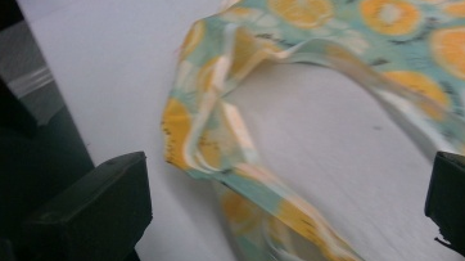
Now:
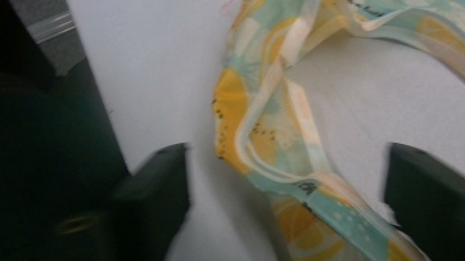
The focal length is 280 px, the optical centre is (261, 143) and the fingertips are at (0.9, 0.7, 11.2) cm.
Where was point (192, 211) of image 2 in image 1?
[158, 213]
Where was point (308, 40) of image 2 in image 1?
[237, 70]
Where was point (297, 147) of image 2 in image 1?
[235, 152]
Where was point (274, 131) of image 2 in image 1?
[216, 142]
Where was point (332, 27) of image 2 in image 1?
[256, 59]
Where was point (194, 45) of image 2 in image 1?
[152, 84]
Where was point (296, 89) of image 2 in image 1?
[230, 108]
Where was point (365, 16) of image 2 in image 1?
[281, 47]
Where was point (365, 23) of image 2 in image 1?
[278, 53]
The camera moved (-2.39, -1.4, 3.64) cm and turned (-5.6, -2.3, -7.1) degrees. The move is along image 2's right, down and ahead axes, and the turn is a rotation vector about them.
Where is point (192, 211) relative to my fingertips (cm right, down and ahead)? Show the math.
Same point in image 1: (158, 213)
Lens distortion: small
Without the rotation = (158, 213) rotated by (5.6, 2.3, 7.1) degrees = (166, 172)
Shift in y = 172 - 211 = -39 px
Pixels from centre = 172 - 143 = 29 px
Depth = (focal length · move down - pixels from centre · move ahead) / shift = (280 · (-1.4) - 29 · 3.64) / (-39) = (-392 - 105.56) / (-39) = -497.56 / (-39) = 12.8 cm
Right of the camera = (x - centre x) · depth / focal length = (192 - 261) · 12.8 / 280 = -3.2 cm
Down from the camera = (y - centre y) · depth / focal length = (211 - 143) · 12.8 / 280 = 3.1 cm
Offset = (right, down, depth) - fingertips = (-3.2, 3.1, 12.8) - (0.9, 0.7, 11.2) = (-4.1, 2.4, 1.6) cm
Would closing now pinch that exact spot? no
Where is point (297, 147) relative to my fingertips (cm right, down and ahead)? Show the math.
Same point in image 1: (235, 152)
Lens distortion: small
Without the rotation = (235, 152) rotated by (5.6, 2.3, 7.1) degrees = (247, 122)
Shift in x = 247 - 297 = -50 px
Pixels from centre = 247 - 261 = -14 px
Depth = (focal length · move right - pixels from centre · move ahead) / shift = (280 · (-2.39) - (-14) · 3.64) / (-50) = (-669.2 - (-50.96)) / (-50) = -618.24 / (-50) = 12.4 cm
Right of the camera = (x - centre x) · depth / focal length = (297 - 261) · 12.4 / 280 = 1.6 cm
Down from the camera = (y - centre y) · depth / focal length = (147 - 143) · 12.4 / 280 = 0.2 cm
Offset = (right, down, depth) - fingertips = (1.6, 0.2, 12.4) - (0.9, 0.7, 11.2) = (0.7, -0.5, 1.2) cm
Would closing now pinch that exact spot? maybe
